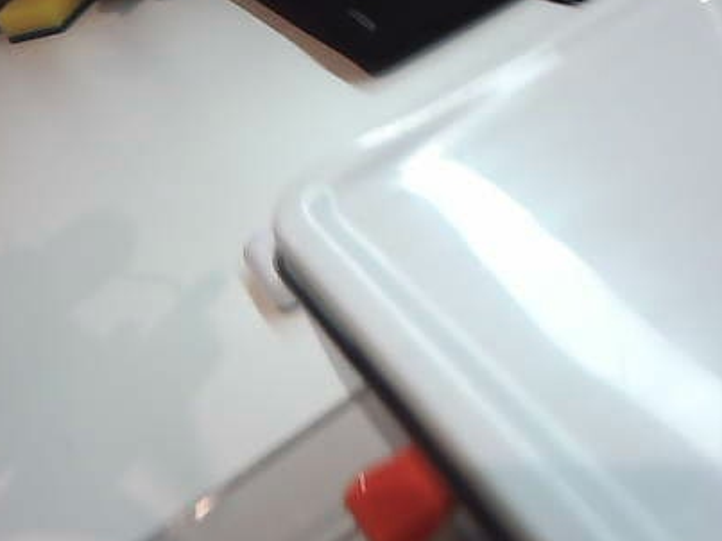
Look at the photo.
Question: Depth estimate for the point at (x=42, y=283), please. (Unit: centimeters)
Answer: Close to 49.9cm.

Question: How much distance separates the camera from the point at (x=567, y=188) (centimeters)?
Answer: The depth is 15.0cm.

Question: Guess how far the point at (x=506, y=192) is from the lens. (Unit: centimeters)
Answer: The point at (x=506, y=192) sits about 15.6cm away.

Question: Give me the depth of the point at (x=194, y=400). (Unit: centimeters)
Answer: It's 38.0cm away.

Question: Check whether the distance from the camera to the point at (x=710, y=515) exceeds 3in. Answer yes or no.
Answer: Yes.

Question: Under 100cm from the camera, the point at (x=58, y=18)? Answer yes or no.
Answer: Yes.

